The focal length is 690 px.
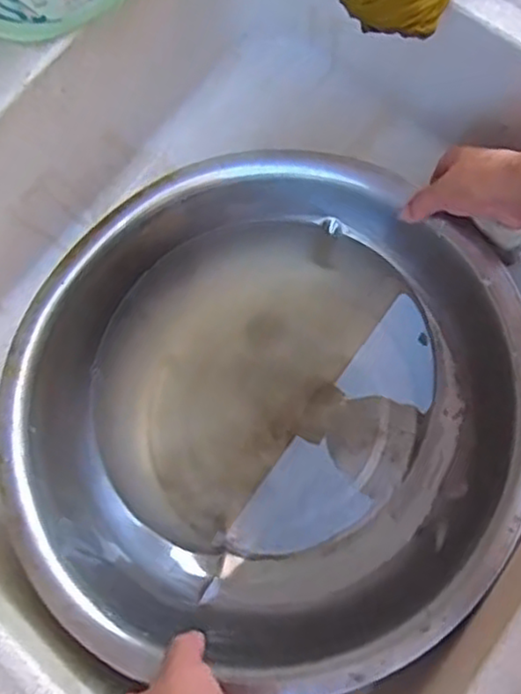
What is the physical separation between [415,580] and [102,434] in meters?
0.30

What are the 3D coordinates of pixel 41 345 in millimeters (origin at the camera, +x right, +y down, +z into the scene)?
(-176, -4, 587)

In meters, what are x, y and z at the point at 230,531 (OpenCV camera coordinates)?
(-0.024, 0.157, 0.630)

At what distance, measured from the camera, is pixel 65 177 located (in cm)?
61.9

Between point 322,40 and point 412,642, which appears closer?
point 412,642

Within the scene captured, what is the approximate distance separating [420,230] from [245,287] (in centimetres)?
18.5

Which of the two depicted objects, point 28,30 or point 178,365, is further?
point 178,365

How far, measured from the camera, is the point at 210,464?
653mm

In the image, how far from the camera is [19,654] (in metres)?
0.50

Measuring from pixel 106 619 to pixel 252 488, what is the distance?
0.17m

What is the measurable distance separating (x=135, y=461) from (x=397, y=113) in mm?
420

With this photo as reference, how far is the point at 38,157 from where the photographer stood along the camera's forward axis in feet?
1.87

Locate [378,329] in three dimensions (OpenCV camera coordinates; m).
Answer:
(0.113, -0.017, 0.651)

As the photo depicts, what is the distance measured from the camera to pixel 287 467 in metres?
0.65

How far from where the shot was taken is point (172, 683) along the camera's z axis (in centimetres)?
40.9

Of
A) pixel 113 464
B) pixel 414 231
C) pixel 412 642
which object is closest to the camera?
pixel 412 642

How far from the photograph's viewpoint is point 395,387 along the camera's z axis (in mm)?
642

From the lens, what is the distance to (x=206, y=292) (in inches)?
26.60

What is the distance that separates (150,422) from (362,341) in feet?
0.69

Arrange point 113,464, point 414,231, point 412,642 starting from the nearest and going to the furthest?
point 412,642 → point 414,231 → point 113,464

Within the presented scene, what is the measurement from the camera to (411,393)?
0.64 metres

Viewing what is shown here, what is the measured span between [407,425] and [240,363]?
16.8cm

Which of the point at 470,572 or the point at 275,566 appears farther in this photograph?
the point at 275,566
